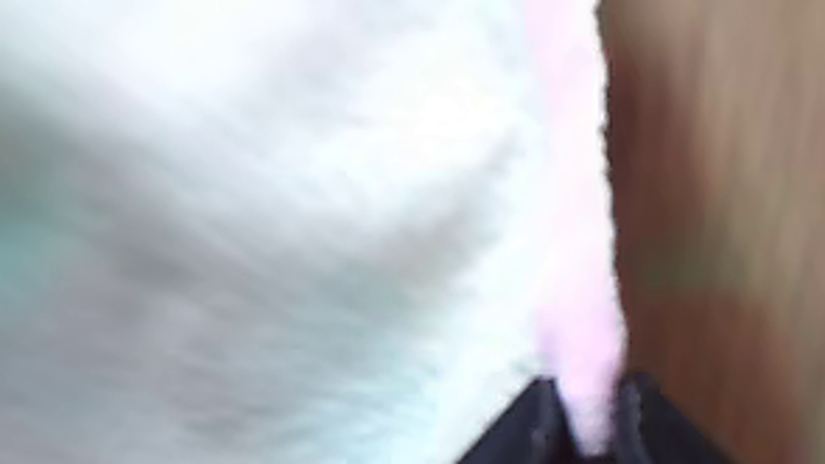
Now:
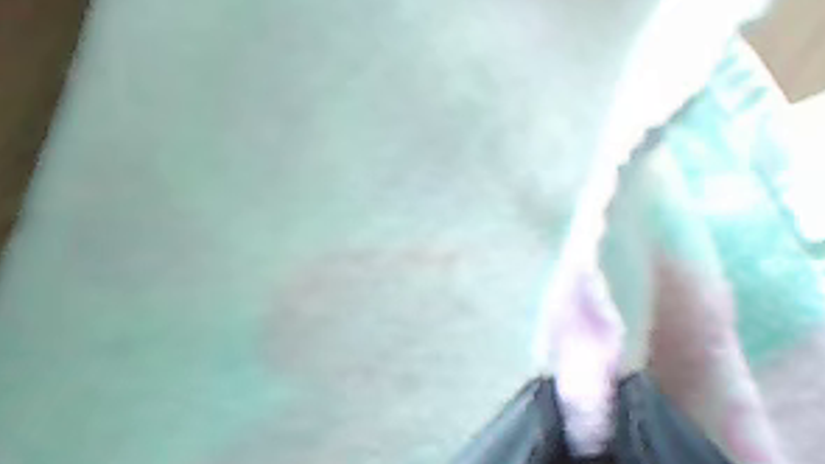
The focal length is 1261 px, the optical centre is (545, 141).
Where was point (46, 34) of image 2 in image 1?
out of view
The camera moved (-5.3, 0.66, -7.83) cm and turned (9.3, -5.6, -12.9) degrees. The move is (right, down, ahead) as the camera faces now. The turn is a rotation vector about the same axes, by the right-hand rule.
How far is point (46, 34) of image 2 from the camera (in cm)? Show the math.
Match in image 1: out of view, so can't triangulate
Estimated depth ≈ 32.7 cm
